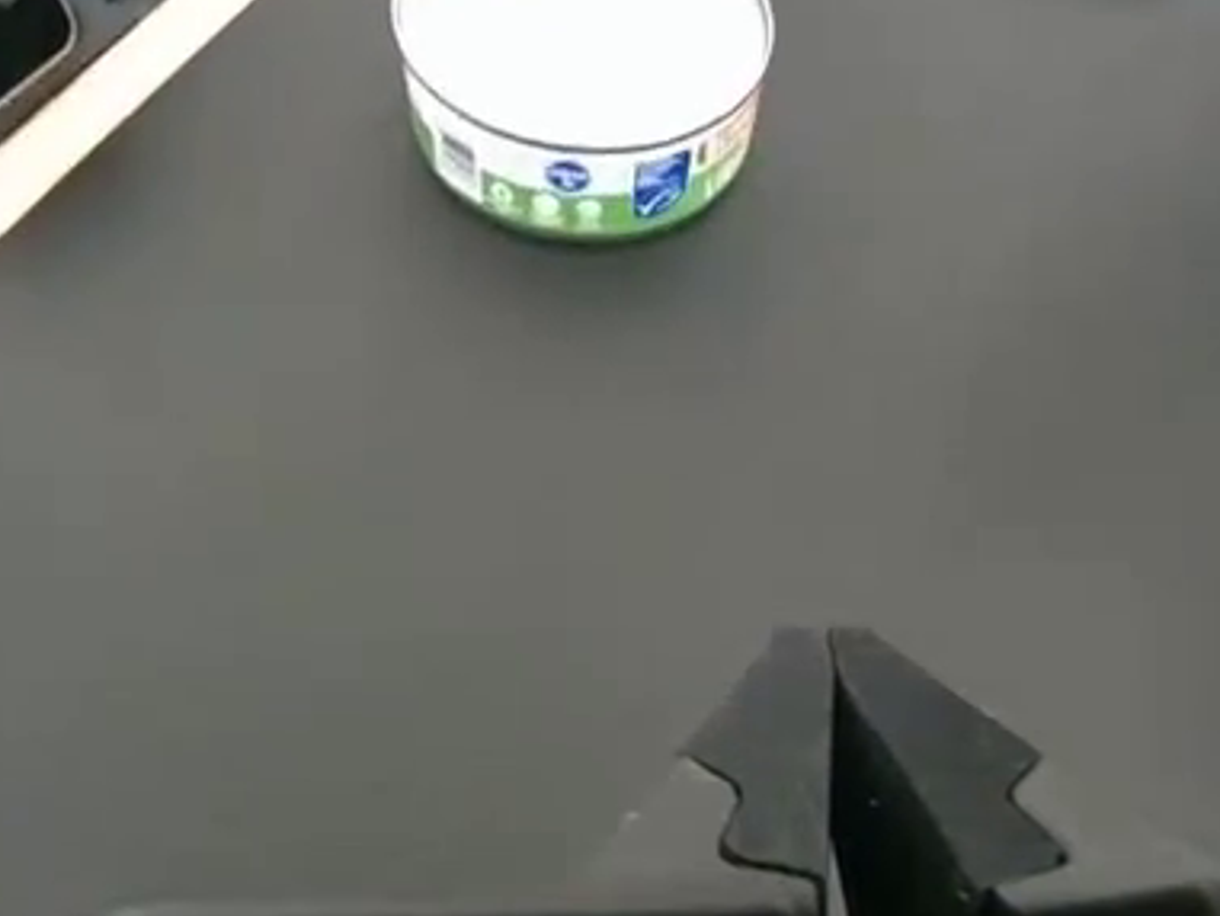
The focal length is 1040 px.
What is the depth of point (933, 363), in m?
0.242
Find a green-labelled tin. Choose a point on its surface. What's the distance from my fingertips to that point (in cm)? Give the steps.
Where the fingertips would meet: pixel (830, 671), depth ≈ 10.9 cm
Green-labelled tin: pixel (581, 17), depth ≈ 23.3 cm
Ahead = object depth − fingertip depth = 23.3 − 10.9 = 12.4 cm
Right of the fingertips ≈ -4.4 cm
Down from the fingertips ≈ -12.6 cm
Straight-line distance = √(ahead² + right² + down²) = √(12.4² + (-4.4)² + (-12.6)²) = 18.2 cm
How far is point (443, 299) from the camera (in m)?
0.232
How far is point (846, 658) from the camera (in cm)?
9.6
